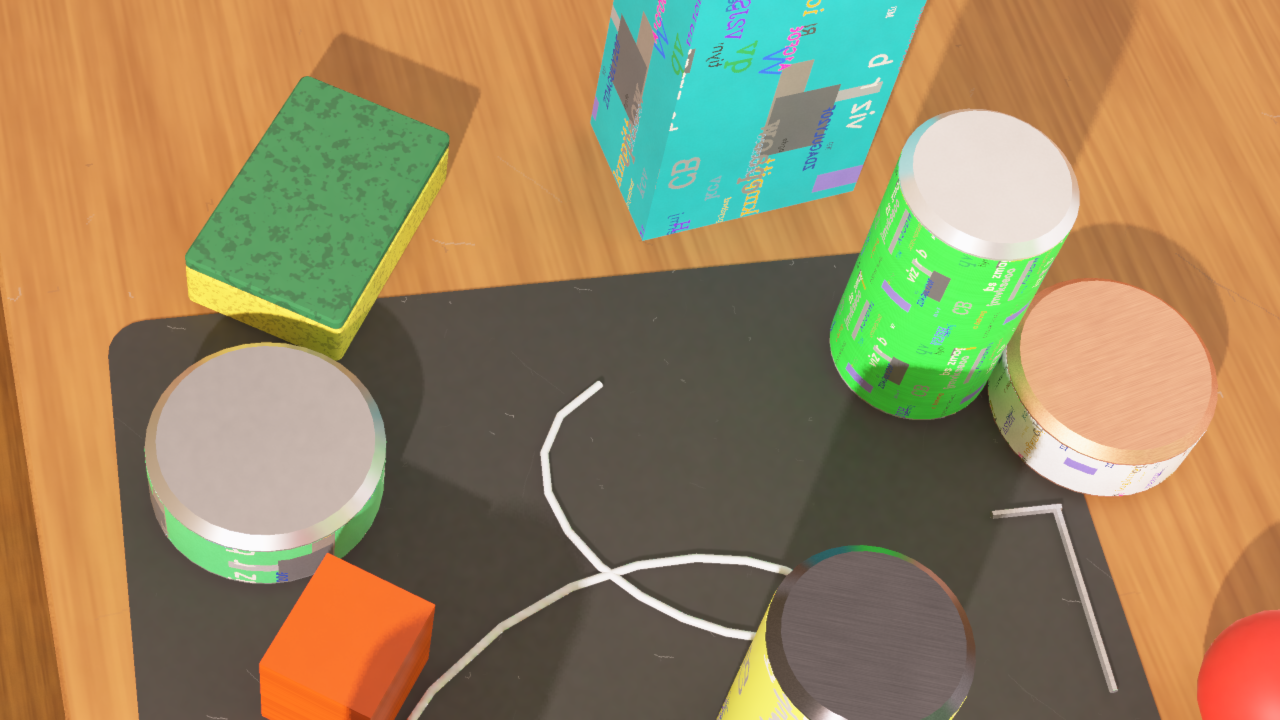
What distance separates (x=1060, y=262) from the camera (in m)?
0.865

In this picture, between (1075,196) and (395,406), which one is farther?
(395,406)

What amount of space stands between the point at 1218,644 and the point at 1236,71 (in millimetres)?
312

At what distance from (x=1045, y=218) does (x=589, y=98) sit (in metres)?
0.235

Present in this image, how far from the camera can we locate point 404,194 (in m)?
0.799

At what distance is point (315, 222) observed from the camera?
78.6cm

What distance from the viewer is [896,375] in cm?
78.5

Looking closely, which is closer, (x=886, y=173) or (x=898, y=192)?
(x=898, y=192)

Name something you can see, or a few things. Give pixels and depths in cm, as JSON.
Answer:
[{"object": "block", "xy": [346, 648], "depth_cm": 68.0}]

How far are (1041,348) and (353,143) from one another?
28.1 centimetres

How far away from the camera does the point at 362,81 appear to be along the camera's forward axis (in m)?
0.863

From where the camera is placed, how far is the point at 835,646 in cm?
62.2

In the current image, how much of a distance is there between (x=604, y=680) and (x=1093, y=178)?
0.325 metres

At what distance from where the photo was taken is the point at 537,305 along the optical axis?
81.6 centimetres

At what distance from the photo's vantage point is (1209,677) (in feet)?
2.413

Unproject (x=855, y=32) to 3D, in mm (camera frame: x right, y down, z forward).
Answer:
(81, -122, 766)

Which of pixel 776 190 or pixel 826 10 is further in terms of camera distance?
pixel 776 190

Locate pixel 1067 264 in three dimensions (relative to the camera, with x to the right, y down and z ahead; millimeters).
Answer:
(180, -40, 865)
